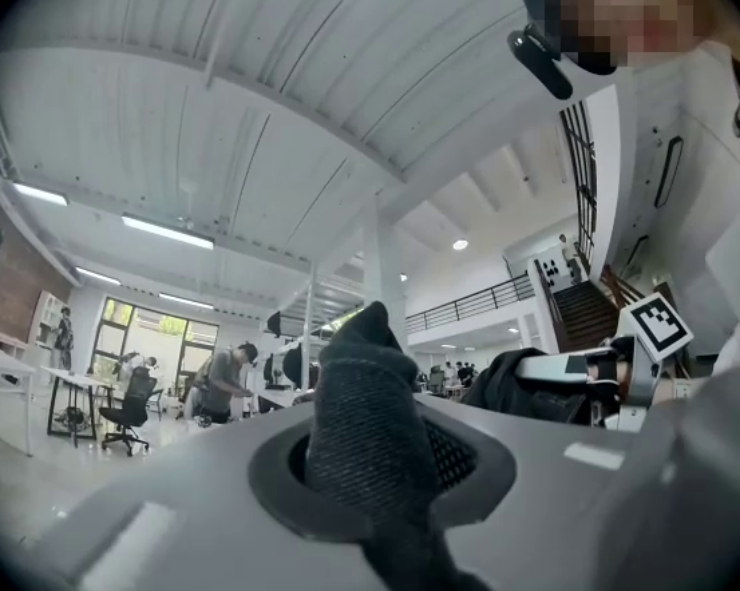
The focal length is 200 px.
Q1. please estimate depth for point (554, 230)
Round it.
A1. 4.9m.

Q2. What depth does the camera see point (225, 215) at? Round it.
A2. 2.0m.

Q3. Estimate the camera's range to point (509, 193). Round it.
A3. 5.4m.

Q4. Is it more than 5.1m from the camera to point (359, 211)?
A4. No.

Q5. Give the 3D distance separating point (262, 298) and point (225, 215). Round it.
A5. 2.4m.

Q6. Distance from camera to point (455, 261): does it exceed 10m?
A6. No.

